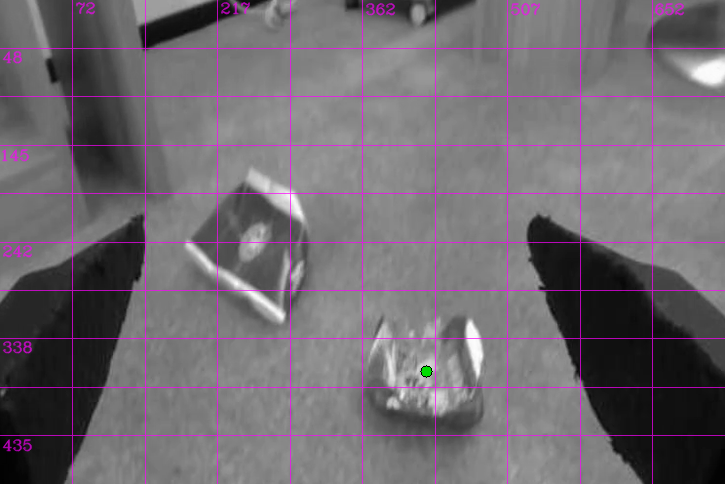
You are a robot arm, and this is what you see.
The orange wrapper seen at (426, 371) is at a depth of 39 cm.
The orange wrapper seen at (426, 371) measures 9 cm across.
